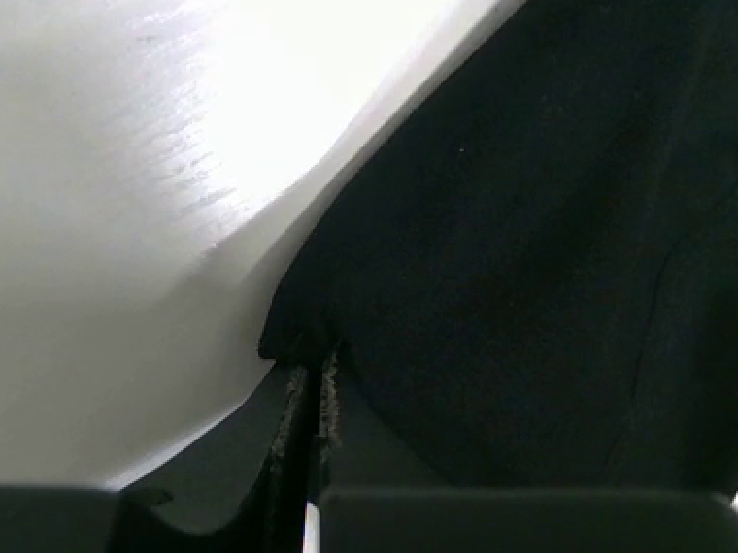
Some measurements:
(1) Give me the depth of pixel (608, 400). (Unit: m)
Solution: Approx. 0.206 m
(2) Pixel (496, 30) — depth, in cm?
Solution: Approx. 14.4 cm
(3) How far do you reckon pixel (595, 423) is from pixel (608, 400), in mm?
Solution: Approx. 7 mm
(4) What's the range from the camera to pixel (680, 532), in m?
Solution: Approx. 0.033 m
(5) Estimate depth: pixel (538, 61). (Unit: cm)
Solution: Approx. 15.1 cm
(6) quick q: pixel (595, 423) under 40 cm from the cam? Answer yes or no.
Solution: Yes
